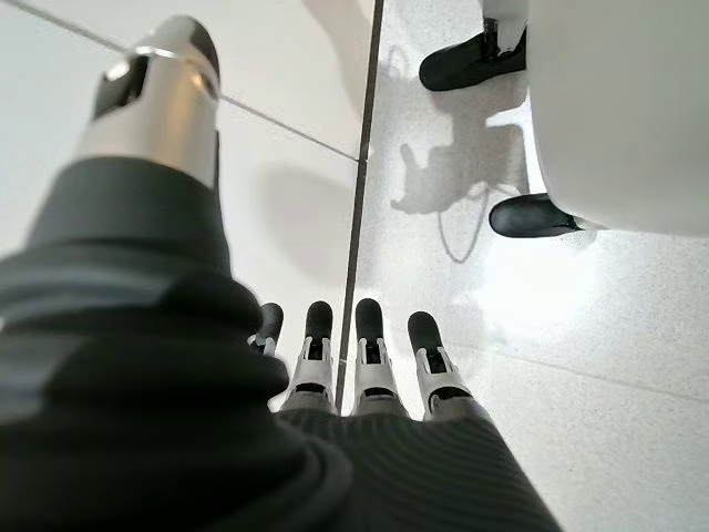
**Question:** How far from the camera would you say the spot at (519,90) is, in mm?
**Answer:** 574 millimetres

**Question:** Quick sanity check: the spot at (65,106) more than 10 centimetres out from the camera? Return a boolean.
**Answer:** true

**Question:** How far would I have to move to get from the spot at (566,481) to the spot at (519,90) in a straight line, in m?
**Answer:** 0.638 metres

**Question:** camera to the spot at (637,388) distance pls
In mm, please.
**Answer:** 538 millimetres

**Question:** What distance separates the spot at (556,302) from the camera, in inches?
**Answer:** 22.4 inches

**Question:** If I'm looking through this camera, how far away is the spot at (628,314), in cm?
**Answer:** 53.5 centimetres

